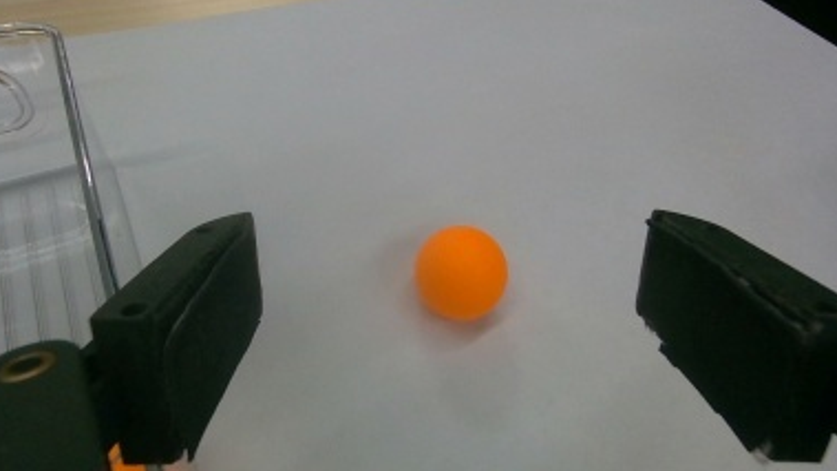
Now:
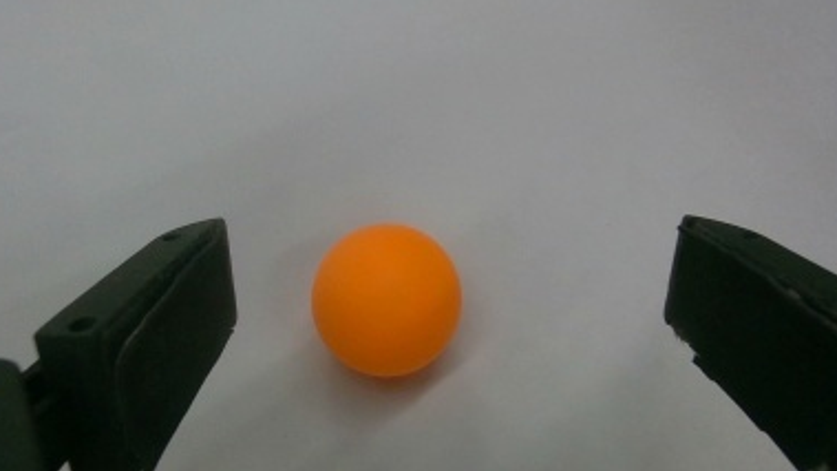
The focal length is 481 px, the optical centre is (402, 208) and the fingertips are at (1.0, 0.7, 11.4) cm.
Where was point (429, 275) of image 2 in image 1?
[486, 258]
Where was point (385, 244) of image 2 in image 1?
[461, 238]
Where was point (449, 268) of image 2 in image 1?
[500, 254]
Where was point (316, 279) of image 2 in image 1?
[417, 259]
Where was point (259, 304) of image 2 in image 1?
[370, 276]
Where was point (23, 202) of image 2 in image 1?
[208, 203]
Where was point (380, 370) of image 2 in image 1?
[455, 316]
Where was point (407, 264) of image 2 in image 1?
[475, 250]
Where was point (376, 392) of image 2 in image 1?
[450, 331]
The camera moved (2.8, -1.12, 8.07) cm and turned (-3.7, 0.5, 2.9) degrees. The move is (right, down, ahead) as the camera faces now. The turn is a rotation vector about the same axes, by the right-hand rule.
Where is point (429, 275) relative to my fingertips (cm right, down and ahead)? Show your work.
In image 1: (486, 258)
Lens distortion: small
With the camera's turn undone = (486, 258) rotated by (3.7, -0.5, -2.9) degrees = (483, 223)
Parallax in x = 483 - 429 = 54 px
Pixels from centre = 483 - 402 = 81 px
Depth = (focal length · move right - pixels from centre · move ahead) / parallax = (481 · 2.8 - 81 · 8.07) / 54 = (1346.8 - 653.67) / 54 = 693.13 / 54 = 12.8 cm
Right of the camera = (x - centre x) · depth / focal length = (429 - 402) · 12.8 / 481 = 0.7 cm
Down from the camera = (y - centre y) · depth / focal length = (275 - 208) · 12.8 / 481 = 1.8 cm
Offset = (right, down, depth) - fingertips = (0.7, 1.8, 12.8) - (1.0, 0.7, 11.4) = (-0.3, 1.1, 1.4) cm
Between the fingers? maybe
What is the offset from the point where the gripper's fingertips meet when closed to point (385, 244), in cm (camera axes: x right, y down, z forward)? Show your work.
In image 1: (461, 238)
Lens distortion: small
With the camera's turn undone = (461, 238) rotated by (3.7, -0.5, -2.9) degrees = (457, 204)
Parallax in x = 457 - 385 = 72 px
Pixels from centre = 457 - 402 = 55 px
Depth = (focal length · move right - pixels from centre · move ahead) / parallax = (481 · 2.8 - 55 · 8.07) / 72 = (1346.8 - 443.85) / 72 = 902.95 / 72 = 12.5 cm
Right of the camera = (x - centre x) · depth / focal length = (385 - 402) · 12.5 / 481 = -0.4 cm
Down from the camera = (y - centre y) · depth / focal length = (244 - 208) · 12.5 / 481 = 0.9 cm
Offset = (right, down, depth) - fingertips = (-0.4, 0.9, 12.5) - (1.0, 0.7, 11.4) = (-1.4, 0.2, 1.1) cm
Between the fingers? maybe
